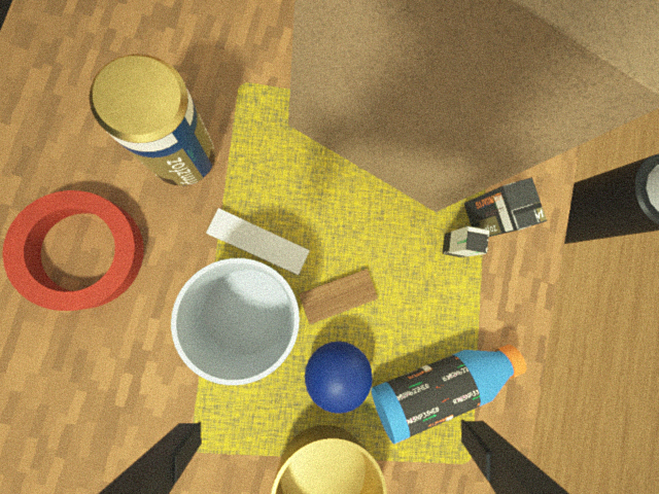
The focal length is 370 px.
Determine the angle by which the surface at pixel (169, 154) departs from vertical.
0°
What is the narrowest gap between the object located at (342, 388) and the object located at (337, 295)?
0.025 m
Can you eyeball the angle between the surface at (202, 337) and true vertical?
2°
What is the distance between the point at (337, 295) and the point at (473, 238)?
0.144 m
